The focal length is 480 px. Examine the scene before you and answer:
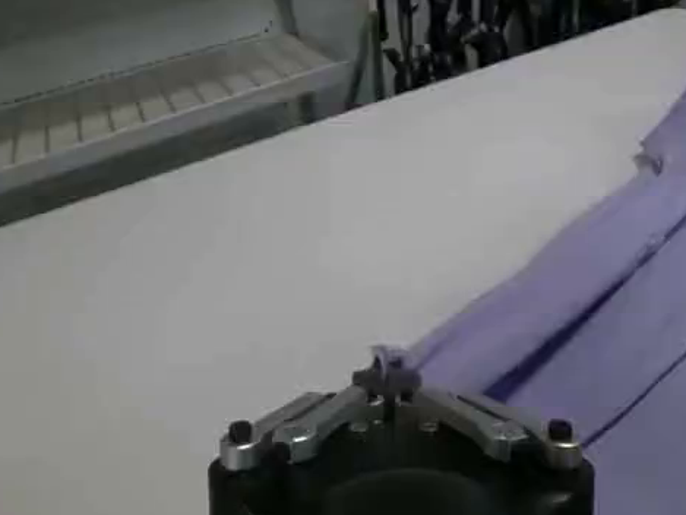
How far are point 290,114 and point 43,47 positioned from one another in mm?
593

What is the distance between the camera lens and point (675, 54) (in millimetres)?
664

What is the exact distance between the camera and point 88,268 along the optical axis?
1.531 feet

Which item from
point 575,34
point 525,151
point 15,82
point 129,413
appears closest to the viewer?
point 129,413

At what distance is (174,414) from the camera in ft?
1.05

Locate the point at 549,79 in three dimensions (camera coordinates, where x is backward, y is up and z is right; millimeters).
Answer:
(-657, 245, 285)

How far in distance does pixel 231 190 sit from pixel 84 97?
0.75 metres

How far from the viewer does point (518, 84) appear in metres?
0.66

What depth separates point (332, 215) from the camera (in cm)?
47.5

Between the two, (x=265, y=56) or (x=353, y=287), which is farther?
(x=265, y=56)

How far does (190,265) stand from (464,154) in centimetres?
31.2

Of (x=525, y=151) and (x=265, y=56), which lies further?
(x=265, y=56)

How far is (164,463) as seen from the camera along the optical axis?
295mm

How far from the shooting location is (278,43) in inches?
46.98

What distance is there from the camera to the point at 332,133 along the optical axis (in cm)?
61.8

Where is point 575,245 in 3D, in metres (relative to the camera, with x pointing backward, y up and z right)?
(-0.367, 0.010, 0.180)

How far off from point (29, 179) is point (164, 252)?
0.56 m

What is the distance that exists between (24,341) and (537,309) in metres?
0.40

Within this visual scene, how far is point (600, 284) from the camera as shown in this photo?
1.099ft

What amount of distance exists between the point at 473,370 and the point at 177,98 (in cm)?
92.0

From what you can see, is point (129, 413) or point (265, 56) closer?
point (129, 413)

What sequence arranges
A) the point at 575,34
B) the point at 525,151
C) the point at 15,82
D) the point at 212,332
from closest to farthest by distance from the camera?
the point at 212,332
the point at 525,151
the point at 15,82
the point at 575,34

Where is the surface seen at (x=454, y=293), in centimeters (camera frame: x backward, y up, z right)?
(-36.8, -2.7, 8.5)
